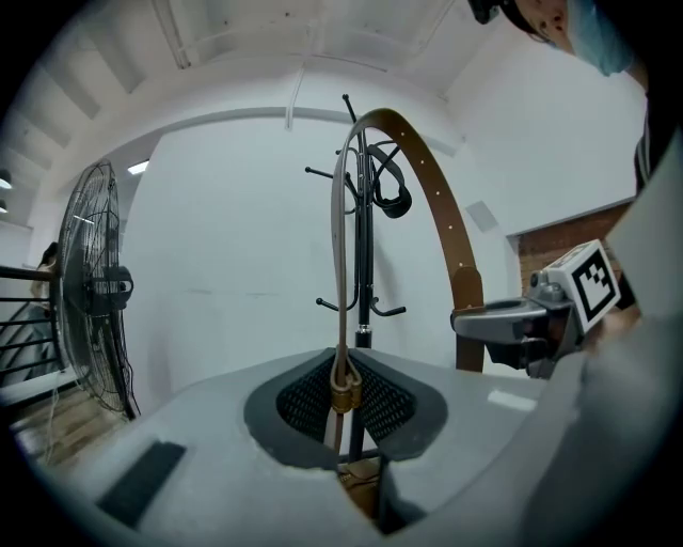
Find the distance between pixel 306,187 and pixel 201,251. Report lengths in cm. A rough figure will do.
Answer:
60
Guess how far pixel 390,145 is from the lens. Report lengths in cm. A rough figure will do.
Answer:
88
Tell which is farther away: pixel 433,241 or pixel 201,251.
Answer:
pixel 433,241
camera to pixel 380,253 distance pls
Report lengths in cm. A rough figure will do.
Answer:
77
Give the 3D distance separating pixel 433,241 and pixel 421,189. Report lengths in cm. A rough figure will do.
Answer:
34
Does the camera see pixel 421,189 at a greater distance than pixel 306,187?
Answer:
yep
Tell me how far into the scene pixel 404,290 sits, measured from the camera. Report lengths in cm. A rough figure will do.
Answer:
78
